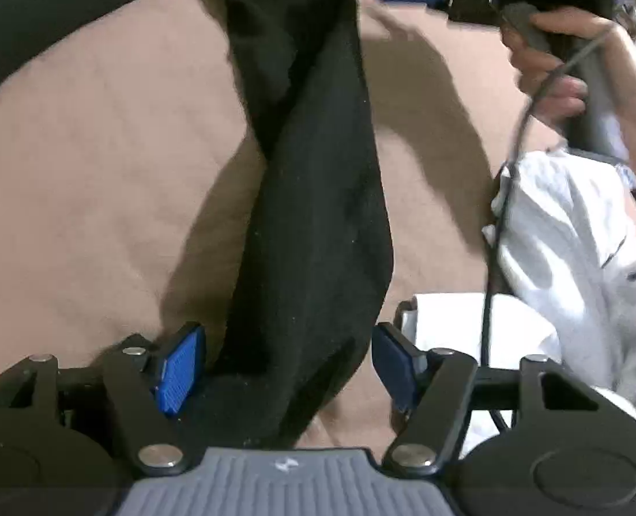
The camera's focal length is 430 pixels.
Estimate, in the real 3D scene, the distance from pixel (x=563, y=435) to the black garment at (x=60, y=25). In inches, please. Return JSON.
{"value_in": 9.8}
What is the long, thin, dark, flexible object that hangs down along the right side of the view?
A cable
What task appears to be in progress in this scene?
Handling clothing or fabric items
Which is nearest the camera out of the black garment at (x=60, y=25) and pixel (x=372, y=52)? Return JSON.
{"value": "black garment at (x=60, y=25)"}
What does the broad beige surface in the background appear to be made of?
The beige surface appears to be made of soft fabric.
